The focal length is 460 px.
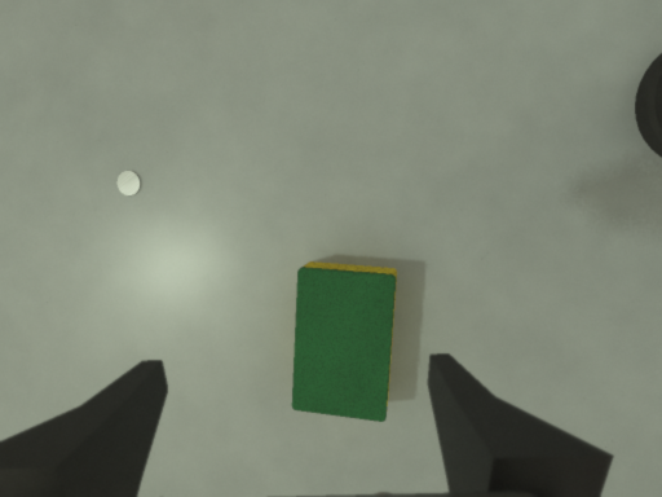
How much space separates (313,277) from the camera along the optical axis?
0.333 m

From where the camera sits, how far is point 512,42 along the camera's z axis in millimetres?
324

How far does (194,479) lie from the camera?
1.341ft

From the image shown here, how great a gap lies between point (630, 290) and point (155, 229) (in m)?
0.369

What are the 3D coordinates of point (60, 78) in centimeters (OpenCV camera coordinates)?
(-22.7, -14.3, 38.6)

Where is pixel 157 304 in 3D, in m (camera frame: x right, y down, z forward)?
(-0.149, 0.048, 0.395)

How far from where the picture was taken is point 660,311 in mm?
327

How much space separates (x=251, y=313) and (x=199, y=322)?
1.86 inches

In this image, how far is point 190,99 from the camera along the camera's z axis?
1.209 ft

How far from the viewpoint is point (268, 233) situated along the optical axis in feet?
1.216

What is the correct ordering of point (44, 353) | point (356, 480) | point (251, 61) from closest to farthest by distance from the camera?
point (251, 61)
point (356, 480)
point (44, 353)

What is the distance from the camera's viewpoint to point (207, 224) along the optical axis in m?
0.379

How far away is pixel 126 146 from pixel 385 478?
348 mm

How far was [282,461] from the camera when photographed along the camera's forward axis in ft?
1.286

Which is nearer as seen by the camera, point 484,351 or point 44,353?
point 484,351

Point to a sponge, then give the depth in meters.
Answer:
[343, 339], 0.335 meters

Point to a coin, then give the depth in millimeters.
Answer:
(128,183), 384 millimeters

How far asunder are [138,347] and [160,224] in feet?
0.365

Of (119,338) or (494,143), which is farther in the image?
(119,338)
